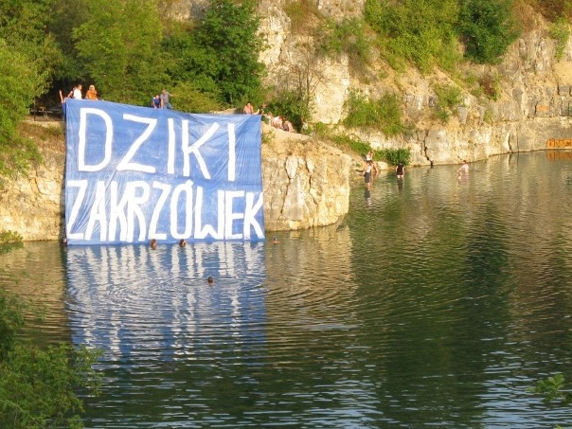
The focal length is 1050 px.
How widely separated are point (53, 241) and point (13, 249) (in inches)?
113

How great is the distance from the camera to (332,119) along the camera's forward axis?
78.4m

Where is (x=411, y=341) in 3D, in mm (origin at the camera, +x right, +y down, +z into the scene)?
(3906, 3950, 32496)

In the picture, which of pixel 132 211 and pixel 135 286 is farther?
pixel 132 211

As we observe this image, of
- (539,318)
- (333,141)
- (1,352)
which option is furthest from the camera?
(333,141)

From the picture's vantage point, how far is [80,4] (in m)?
63.4

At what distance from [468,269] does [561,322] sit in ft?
28.4

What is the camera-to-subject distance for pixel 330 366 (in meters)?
30.2

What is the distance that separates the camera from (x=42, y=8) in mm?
61203

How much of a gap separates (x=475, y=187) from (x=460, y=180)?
10.6 ft

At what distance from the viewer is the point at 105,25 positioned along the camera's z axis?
5952cm

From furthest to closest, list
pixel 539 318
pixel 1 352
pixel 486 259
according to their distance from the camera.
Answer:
pixel 486 259 > pixel 539 318 > pixel 1 352

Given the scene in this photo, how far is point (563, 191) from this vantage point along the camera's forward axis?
2532 inches

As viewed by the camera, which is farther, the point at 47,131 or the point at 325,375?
the point at 47,131

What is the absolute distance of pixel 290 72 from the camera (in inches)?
3056

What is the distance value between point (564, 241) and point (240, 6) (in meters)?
33.8

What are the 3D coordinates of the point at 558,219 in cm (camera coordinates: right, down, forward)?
(1425, 24, 5454)

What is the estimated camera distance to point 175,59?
69.7 meters

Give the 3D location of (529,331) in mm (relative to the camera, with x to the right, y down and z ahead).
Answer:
(7830, 3769, 33412)

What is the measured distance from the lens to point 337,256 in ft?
150

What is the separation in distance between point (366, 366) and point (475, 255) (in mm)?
16822

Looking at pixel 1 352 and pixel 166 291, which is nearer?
pixel 1 352

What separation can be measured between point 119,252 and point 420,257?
13281mm
